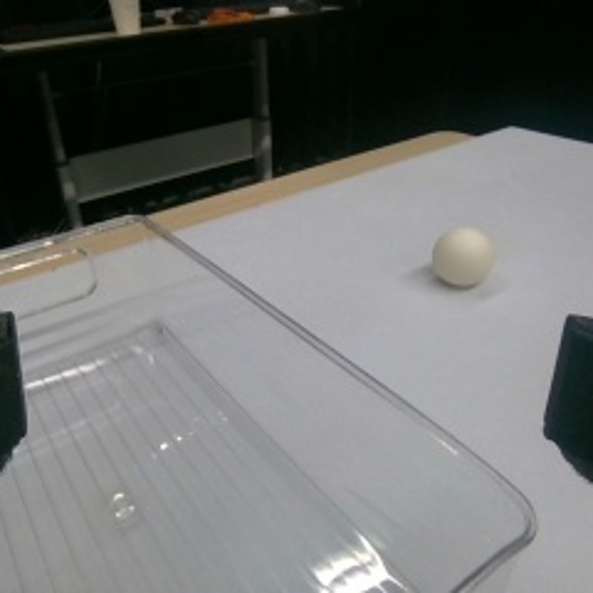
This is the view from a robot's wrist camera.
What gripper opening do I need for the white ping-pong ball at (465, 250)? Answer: 40 mm.
